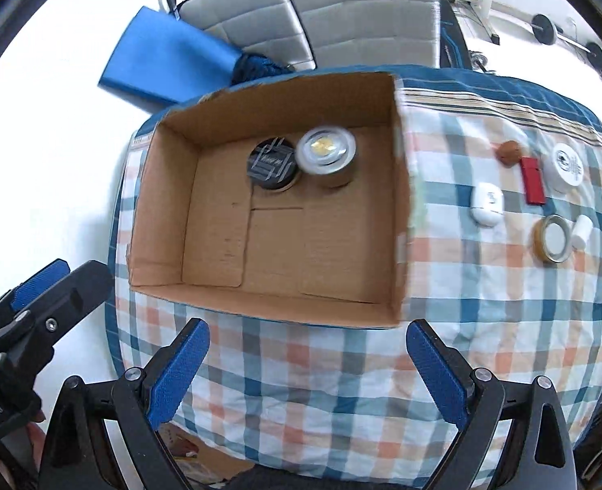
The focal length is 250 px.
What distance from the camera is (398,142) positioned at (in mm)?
210

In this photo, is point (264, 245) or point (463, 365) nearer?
point (463, 365)

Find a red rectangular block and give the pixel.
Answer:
(533, 180)

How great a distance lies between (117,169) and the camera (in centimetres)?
48.8

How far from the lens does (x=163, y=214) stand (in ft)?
1.033

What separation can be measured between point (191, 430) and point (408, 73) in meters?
0.679

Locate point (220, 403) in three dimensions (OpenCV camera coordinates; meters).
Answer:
(-0.125, 0.242, 0.314)

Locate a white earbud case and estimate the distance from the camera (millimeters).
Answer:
(486, 203), 227 millimeters

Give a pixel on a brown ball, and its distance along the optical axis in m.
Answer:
(510, 153), 0.211 m

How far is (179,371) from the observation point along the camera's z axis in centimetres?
7.6

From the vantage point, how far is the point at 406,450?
218 millimetres

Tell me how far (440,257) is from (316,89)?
23.2 cm

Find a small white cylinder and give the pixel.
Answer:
(581, 225)

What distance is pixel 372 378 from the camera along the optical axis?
0.251m

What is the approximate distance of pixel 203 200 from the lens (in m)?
0.350

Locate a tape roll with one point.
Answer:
[553, 238]

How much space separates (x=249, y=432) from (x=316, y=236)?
305 mm

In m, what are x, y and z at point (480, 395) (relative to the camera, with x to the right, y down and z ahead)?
(0.055, 0.046, 0.051)

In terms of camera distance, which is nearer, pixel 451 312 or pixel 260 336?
pixel 451 312

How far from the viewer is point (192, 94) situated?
22.50 inches

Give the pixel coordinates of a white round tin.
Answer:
(565, 165)

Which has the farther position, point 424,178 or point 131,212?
point 131,212

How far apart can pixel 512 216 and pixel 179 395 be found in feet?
1.116
